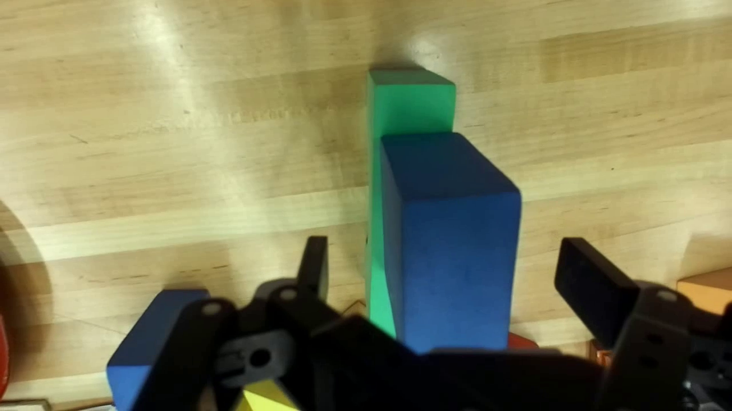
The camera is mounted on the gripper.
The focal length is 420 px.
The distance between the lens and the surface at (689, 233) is 30.4 centimetres.
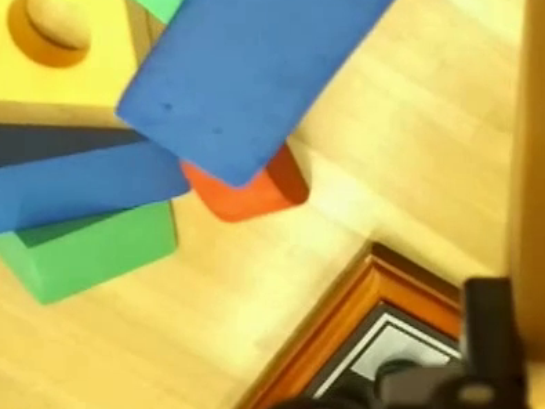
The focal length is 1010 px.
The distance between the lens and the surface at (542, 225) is 15.0 centimetres.
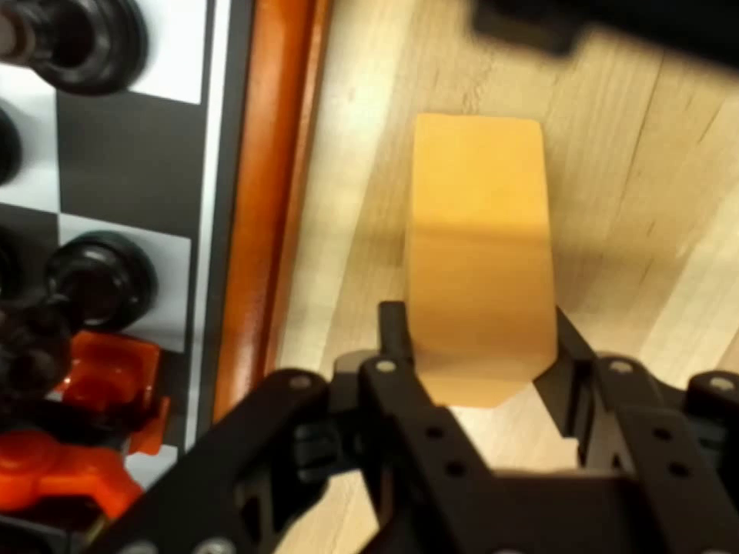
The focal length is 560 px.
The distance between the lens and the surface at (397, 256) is 18.9 centimetres.
